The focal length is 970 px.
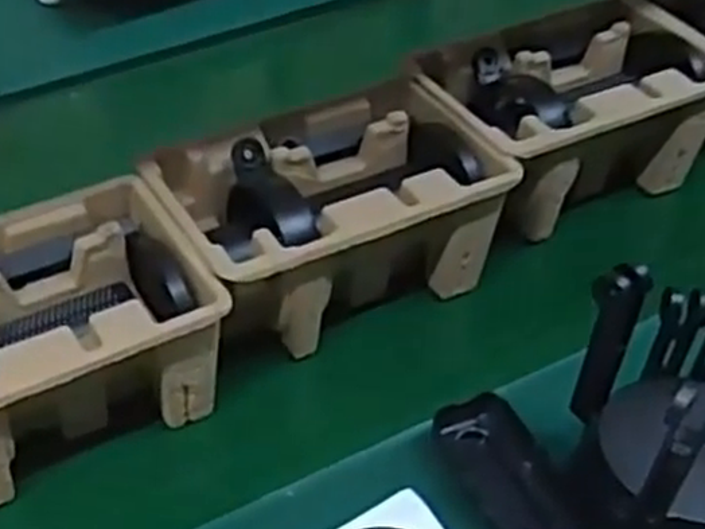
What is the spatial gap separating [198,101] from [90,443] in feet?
2.028

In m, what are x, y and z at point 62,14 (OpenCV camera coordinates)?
(-0.303, -0.258, 1.019)

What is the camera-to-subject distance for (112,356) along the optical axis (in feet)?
1.738

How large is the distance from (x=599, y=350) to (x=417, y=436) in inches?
4.94

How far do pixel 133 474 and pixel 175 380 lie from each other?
0.075 m

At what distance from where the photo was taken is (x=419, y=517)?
0.543 metres

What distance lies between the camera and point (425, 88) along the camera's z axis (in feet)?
2.400

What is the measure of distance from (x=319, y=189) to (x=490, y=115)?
0.582ft

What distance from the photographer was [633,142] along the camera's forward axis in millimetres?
796

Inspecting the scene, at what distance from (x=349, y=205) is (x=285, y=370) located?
0.421 feet

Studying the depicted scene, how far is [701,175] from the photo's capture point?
0.867m

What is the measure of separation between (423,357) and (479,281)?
70mm

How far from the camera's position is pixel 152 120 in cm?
114.0

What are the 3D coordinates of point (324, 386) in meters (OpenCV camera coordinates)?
(-0.021, 0.091, 0.704)

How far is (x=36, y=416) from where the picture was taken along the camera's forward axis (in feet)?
1.948

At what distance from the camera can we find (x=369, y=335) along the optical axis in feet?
2.369

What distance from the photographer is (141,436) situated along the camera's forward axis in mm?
616

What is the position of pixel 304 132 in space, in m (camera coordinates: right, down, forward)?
(-0.036, -0.093, 0.707)
